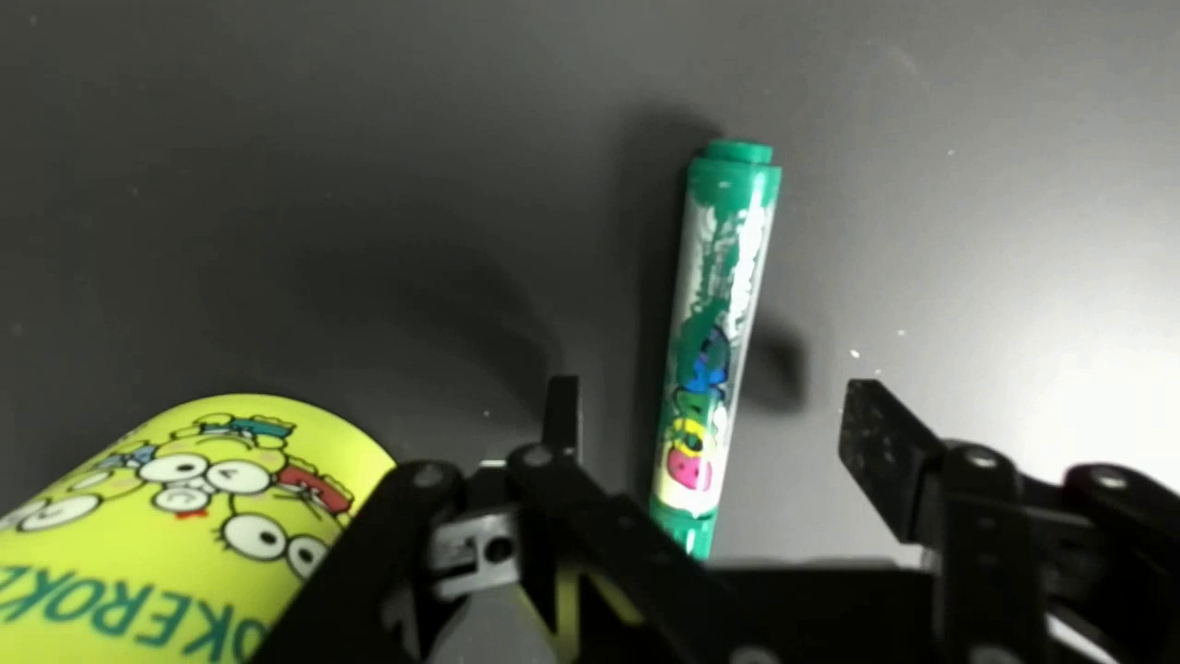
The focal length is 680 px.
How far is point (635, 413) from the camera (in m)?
0.174
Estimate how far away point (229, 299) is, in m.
0.158
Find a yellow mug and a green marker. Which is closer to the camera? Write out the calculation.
Yellow mug: pixel (176, 544), depth ≈ 10.7 cm
Green marker: pixel (716, 340), depth ≈ 15.0 cm
Comparison: 10.7 < 15.0
Closer to the camera: yellow mug
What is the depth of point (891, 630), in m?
0.085
